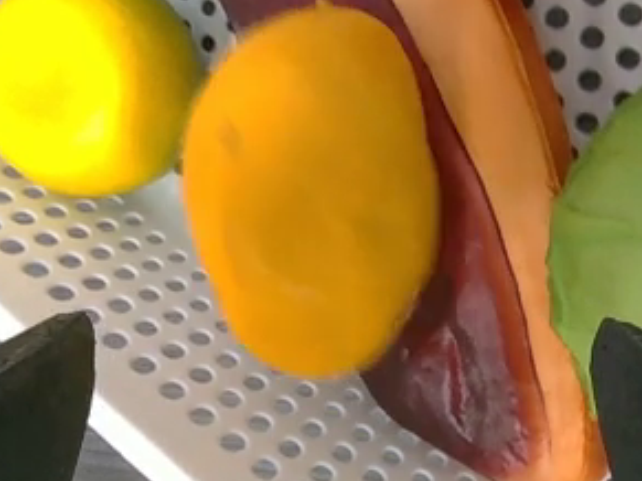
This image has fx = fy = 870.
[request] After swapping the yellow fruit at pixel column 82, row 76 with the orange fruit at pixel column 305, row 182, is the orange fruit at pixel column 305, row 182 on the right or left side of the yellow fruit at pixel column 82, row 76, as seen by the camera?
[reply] left
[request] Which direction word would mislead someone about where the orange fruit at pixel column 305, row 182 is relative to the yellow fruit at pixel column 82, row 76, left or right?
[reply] left
